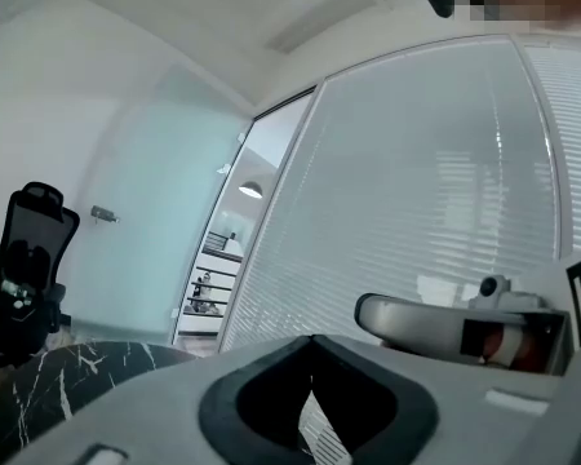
Camera-to-surface at [296, 153] range (m)? Just the number.

1.02

Camera-to-surface at [163, 220] range (m)? Just the number.

1.54

Camera-to-surface at [182, 91] range (m)? Just the number.

1.43

Camera-to-surface at [382, 261] range (m)? Just the number.

0.52

Camera-to-surface at [195, 149] range (m)? Just the number.

1.63

Camera-to-surface at [254, 186] range (m)? Just the number.

2.38

